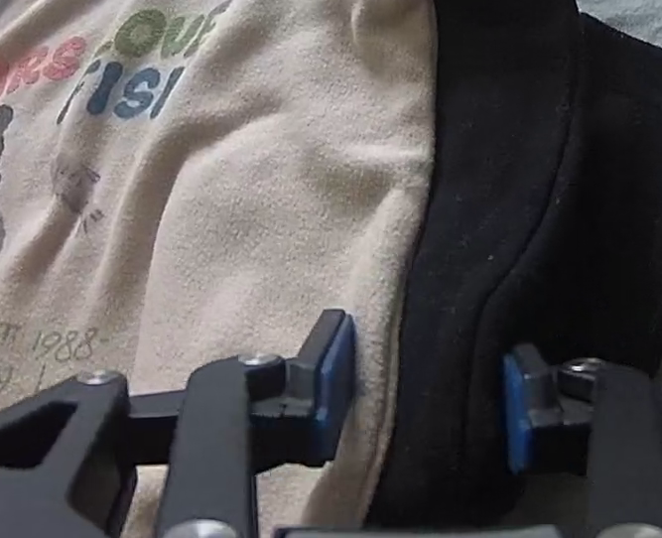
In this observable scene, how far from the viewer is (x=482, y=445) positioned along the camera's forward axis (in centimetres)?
13.5

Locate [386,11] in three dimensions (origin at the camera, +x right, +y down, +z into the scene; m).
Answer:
(0.017, -0.081, 0.223)

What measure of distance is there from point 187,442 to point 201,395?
0.01 m

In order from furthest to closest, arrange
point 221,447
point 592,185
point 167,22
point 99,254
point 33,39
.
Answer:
point 33,39, point 167,22, point 99,254, point 592,185, point 221,447

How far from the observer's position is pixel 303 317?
0.20 m

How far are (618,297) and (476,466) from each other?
0.05m

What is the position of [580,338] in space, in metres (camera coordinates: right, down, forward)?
(0.055, 0.017, 0.158)

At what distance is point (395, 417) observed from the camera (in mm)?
147

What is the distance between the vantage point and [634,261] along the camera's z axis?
16.0 centimetres

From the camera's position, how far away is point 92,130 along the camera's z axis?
11.00 inches

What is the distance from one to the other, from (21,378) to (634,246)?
0.624 ft

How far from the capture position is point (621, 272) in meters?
0.16

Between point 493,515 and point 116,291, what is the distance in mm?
142

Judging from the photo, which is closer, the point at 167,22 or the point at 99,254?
the point at 99,254

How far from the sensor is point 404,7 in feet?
0.72

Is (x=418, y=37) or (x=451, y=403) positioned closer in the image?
(x=451, y=403)

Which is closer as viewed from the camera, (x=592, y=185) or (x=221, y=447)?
(x=221, y=447)

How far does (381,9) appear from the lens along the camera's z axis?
224mm

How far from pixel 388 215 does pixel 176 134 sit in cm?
9.3

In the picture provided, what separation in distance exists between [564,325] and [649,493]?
3.78 inches

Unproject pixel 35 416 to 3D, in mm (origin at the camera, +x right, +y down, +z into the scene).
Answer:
(-37, 19, 86)

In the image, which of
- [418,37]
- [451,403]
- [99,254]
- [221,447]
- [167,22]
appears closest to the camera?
[221,447]

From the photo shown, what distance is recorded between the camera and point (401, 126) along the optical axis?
208mm
